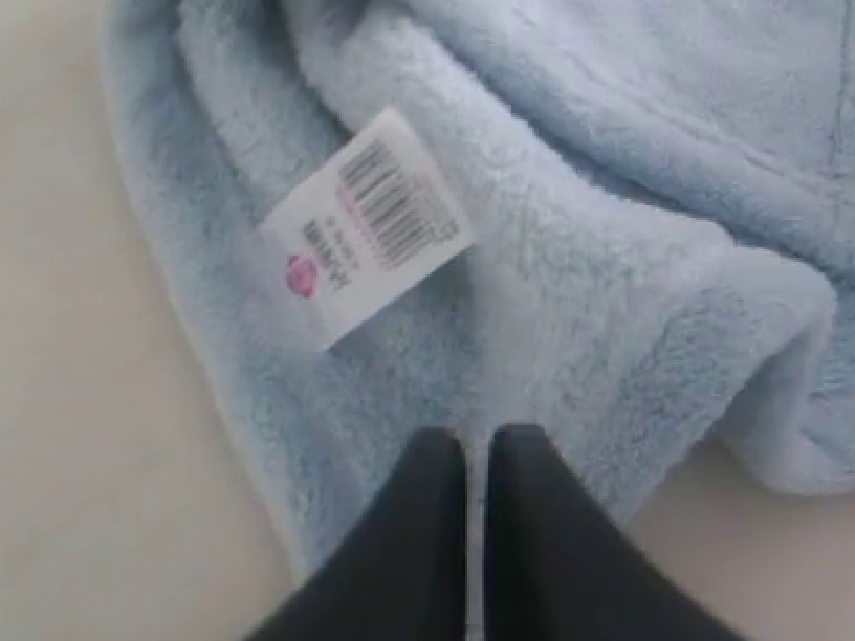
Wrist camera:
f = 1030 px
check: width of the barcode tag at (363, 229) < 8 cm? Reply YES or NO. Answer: YES
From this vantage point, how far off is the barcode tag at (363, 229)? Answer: approximately 0.210 m
